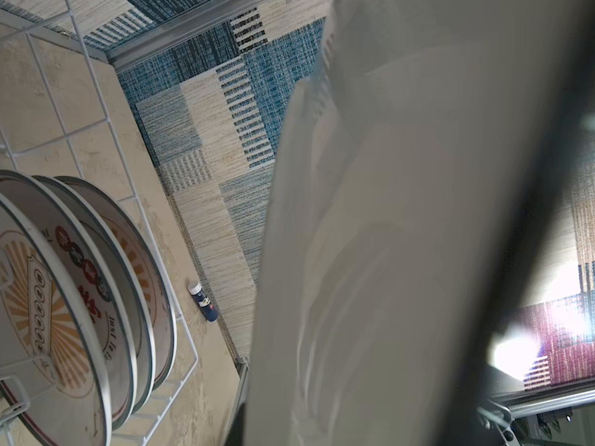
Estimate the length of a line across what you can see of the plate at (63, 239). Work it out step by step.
Real size: about 15.0 cm
Edge pixels: (20, 173), (135, 394)
Size in the image = sqrt((135 - 20)^2 + (394 - 173)^2) = 249 px
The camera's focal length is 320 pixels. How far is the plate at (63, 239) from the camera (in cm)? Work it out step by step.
Distance from the camera = focal length * real size / size in the image = 320 * 15.0 / 249 = 19.3 cm
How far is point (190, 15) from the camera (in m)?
0.639
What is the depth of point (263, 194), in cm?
74.0
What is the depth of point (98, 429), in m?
0.076
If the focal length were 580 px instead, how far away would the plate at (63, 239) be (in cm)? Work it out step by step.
Distance from the camera = focal length * real size / size in the image = 580 * 15.0 / 249 = 34.9 cm
